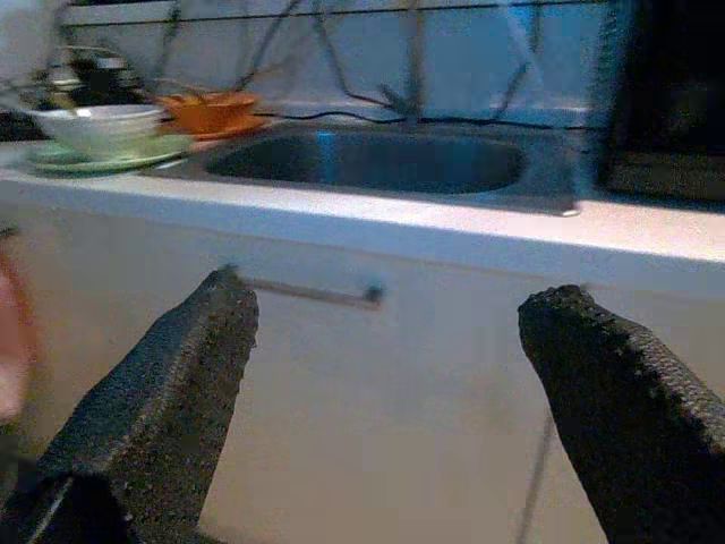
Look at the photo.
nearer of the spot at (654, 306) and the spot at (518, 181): The spot at (654, 306).
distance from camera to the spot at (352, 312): 0.479 m.
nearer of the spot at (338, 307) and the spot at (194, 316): The spot at (194, 316).
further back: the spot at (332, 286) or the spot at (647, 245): The spot at (332, 286).
